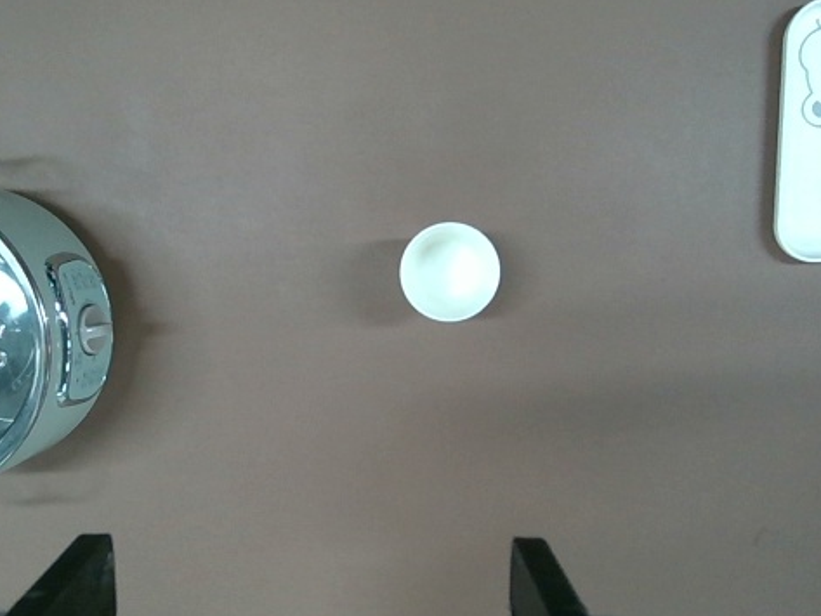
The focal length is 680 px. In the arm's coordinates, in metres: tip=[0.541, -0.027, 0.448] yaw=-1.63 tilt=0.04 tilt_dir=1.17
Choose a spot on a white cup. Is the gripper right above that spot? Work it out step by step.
White cup: at (450, 269)
Spot straight below the gripper: (364, 351)
Gap right in the picture ≈ 0.074 m
Gap up in the picture ≈ 0.073 m
Picture right, in the arm's axes = (cos(yaw), sin(yaw)) = (cos(-1.63), sin(-1.63)) = (-0.059, -0.998)
Picture up, in the arm's axes = (-sin(yaw), cos(yaw)) = (0.998, -0.059)
Move = gap right × picture right + gap up × picture up = 0.074 × (-0.059, -0.998) + 0.073 × (0.998, -0.059) = (0.068, -0.078) m
Target = tip + move = (0.541, -0.027) + (0.068, -0.078) = (0.609, -0.105) m
Length of the move = √(0.068² + (-0.078)²) = 0.103 m
Lined up (within 0.02 m)? 0.103 ≥ 0.02, so no
